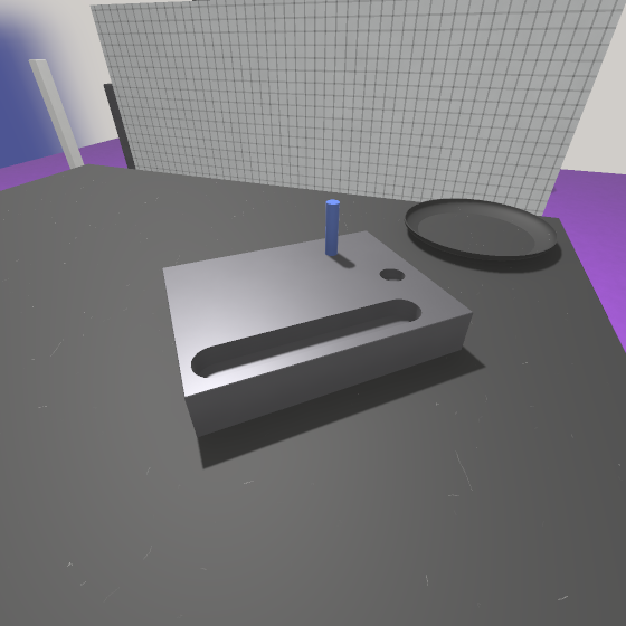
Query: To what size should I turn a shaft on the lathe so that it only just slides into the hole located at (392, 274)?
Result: ~23 mm.
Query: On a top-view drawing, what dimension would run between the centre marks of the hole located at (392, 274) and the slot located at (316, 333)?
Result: ~108 mm.
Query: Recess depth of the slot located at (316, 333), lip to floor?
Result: ~17 mm.
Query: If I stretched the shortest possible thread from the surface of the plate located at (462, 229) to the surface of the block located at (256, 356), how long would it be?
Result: ~80 mm.
